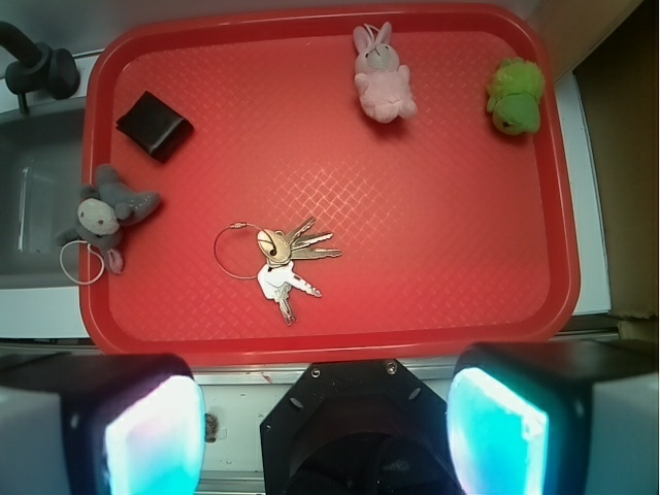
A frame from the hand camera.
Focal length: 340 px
Q: Does this frame include the keys? Return a boolean.
A: True
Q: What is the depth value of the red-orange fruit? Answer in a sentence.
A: I can't answer that: there isn't a red-orange fruit in the photo.
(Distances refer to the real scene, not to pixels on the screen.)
Q: How far does the point at x=54, y=253 sit from the point at x=238, y=219? Answer in a sentence.
A: I get 17.7 cm.
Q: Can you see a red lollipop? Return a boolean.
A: False
